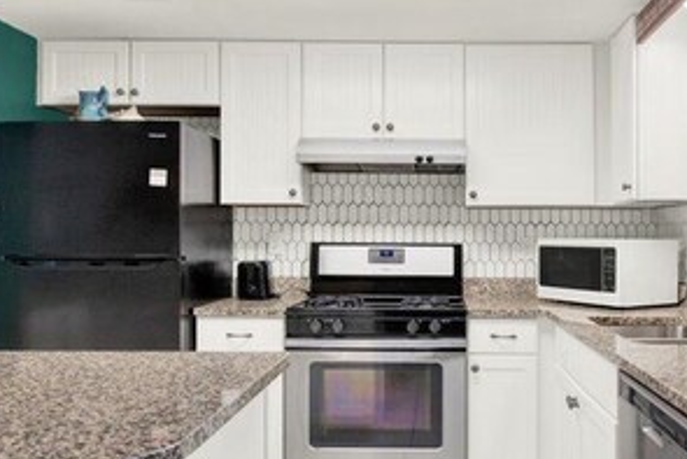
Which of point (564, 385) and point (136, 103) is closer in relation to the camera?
point (564, 385)

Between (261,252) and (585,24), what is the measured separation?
6.47 feet

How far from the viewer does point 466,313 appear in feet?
10.7

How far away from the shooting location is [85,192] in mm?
3423

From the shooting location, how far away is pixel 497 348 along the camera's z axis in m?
3.22

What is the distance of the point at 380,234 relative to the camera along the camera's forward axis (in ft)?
12.9

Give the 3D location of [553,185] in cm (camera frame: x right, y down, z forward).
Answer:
(102, -21, 354)

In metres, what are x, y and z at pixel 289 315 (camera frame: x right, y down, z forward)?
(-0.22, 0.38, 3.35)

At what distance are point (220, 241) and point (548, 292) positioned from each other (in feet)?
5.36

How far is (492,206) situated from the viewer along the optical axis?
12.0ft

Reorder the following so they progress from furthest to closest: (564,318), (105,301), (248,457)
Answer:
(105,301) > (564,318) > (248,457)

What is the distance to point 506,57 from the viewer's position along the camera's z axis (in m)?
3.59

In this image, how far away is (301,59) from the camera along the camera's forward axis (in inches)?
146

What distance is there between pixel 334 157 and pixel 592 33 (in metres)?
1.33

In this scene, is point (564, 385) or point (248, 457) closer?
point (248, 457)

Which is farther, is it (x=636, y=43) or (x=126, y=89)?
(x=126, y=89)

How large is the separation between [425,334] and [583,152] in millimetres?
1177

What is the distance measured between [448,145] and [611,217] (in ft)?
3.18

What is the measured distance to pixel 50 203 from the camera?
3444 mm

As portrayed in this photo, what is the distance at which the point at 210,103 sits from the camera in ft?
12.3

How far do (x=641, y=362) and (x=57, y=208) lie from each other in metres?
2.57

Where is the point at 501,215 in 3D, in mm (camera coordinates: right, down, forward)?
(830, -72, 3840)

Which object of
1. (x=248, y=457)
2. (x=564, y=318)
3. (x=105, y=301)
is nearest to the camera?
(x=248, y=457)
